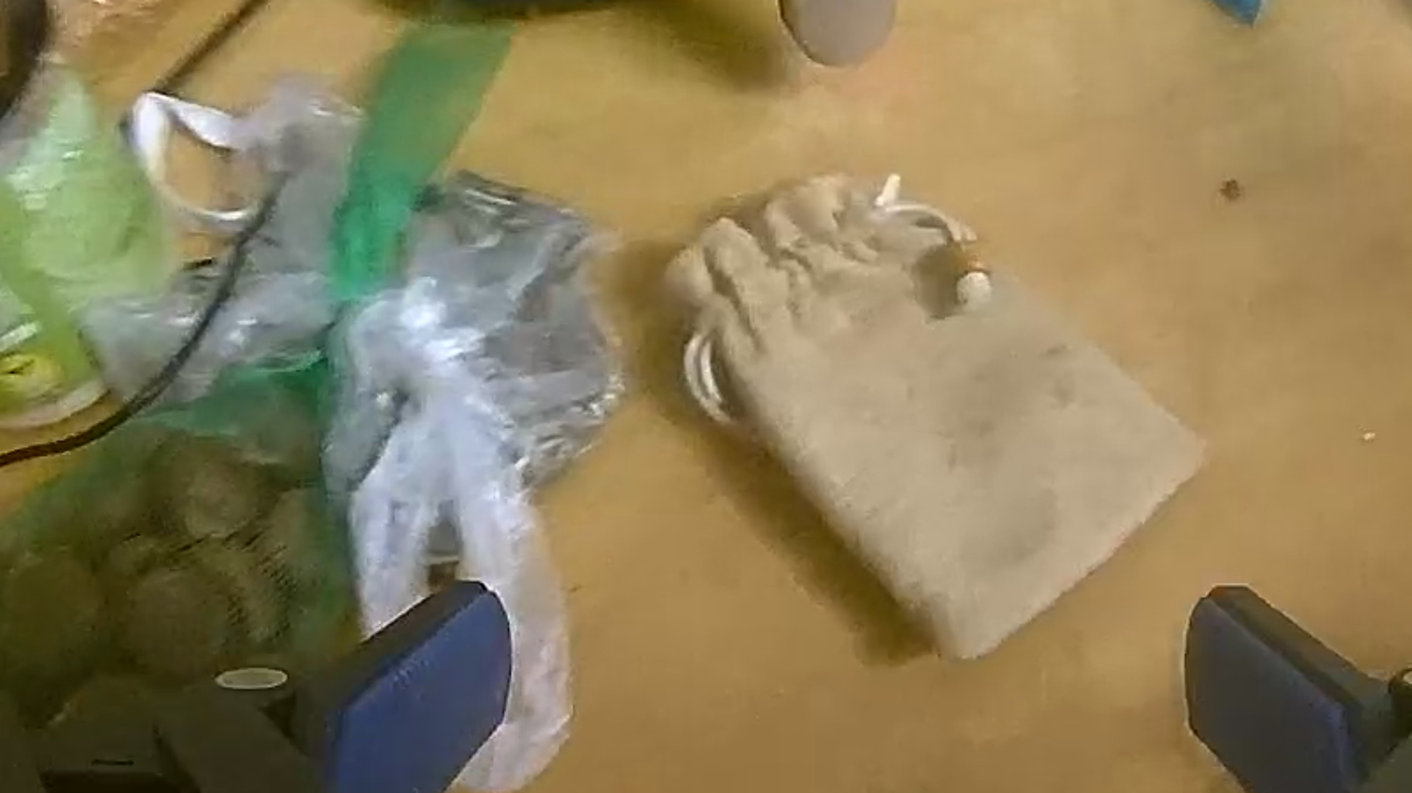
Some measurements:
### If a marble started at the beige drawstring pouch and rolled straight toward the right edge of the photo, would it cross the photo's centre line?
no

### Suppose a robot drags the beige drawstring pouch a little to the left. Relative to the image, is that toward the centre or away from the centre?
toward the centre

